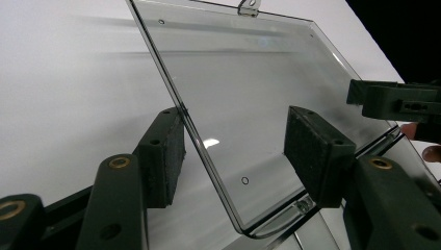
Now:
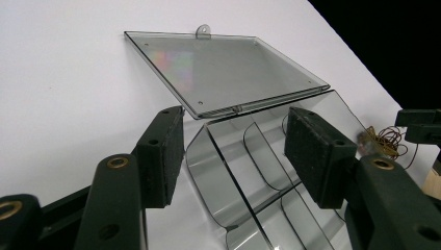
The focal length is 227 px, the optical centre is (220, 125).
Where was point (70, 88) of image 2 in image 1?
[14, 144]
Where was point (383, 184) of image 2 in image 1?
on the gripper
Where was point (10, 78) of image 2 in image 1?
out of view
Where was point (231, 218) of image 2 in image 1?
out of view
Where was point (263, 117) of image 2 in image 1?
hidden
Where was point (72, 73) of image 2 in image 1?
[22, 114]
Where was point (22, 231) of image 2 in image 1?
on the gripper
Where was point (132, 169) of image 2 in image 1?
on the gripper
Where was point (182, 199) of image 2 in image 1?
out of view
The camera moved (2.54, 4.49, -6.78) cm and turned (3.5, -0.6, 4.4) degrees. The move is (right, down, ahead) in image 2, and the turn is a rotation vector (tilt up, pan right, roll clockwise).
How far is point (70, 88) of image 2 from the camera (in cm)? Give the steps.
In image 1: (14, 144)
Lens distortion: small
With the camera's turn undone = (14, 144) rotated by (-3.5, 0.6, -4.4) degrees = (19, 174)
Shift in y = 174 - 88 = 86 px
Pixels from centre = 174 - 125 = 49 px
Depth = (focal length × move down - pixels from centre × move ahead) / shift = (227 × 4.49 - 49 × (-6.78)) / 86 = (1019.23 - (-332.22)) / 86 = 1351.45 / 86 = 15.7 cm
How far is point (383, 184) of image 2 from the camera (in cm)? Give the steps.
In image 1: it moves with the camera, so can't triangulate
Depth ≈ 4.7 cm
